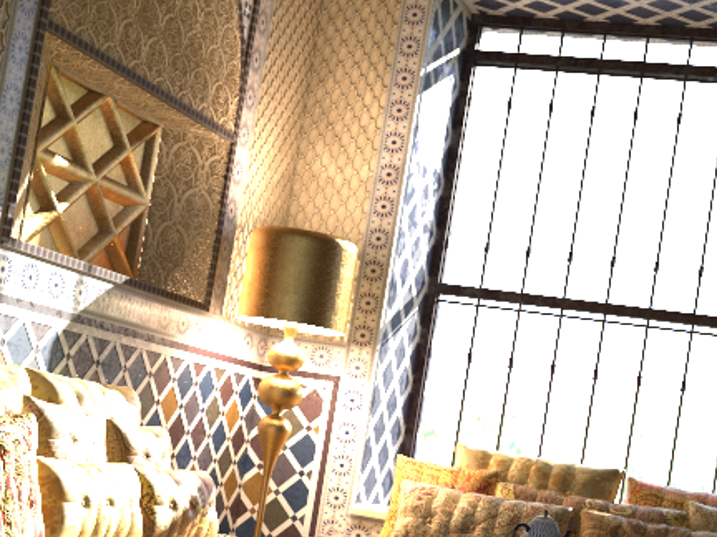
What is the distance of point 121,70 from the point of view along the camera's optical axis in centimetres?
849

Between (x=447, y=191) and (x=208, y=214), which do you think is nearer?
(x=208, y=214)

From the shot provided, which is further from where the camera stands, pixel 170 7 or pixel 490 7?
pixel 490 7

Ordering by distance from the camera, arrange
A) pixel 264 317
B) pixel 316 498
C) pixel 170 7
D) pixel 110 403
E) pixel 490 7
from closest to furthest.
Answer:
pixel 110 403 < pixel 170 7 < pixel 264 317 < pixel 316 498 < pixel 490 7

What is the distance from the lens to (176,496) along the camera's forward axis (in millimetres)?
7960

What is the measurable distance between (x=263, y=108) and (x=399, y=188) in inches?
44.6

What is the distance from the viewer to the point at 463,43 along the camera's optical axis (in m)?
11.7

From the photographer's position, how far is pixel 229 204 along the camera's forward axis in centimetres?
1001

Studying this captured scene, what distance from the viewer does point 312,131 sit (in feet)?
36.1

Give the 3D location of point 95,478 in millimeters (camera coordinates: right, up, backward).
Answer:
(-1292, -1033, -7211)

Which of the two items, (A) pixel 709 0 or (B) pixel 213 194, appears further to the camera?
(A) pixel 709 0

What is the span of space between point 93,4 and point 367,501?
430 centimetres

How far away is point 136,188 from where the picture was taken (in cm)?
937

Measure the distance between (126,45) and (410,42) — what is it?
2884 mm

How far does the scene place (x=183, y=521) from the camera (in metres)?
8.02

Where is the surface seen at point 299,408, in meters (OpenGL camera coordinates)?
(-0.43, -1.02, -10.65)

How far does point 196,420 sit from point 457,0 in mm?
3864

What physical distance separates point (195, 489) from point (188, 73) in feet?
8.71

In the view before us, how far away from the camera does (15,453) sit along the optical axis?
6567 mm

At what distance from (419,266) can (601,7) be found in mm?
2348

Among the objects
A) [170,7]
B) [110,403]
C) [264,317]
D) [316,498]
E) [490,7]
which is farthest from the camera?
[490,7]

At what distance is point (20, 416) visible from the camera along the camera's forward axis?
681cm

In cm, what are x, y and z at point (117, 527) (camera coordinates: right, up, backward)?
(-121, -130, -735)
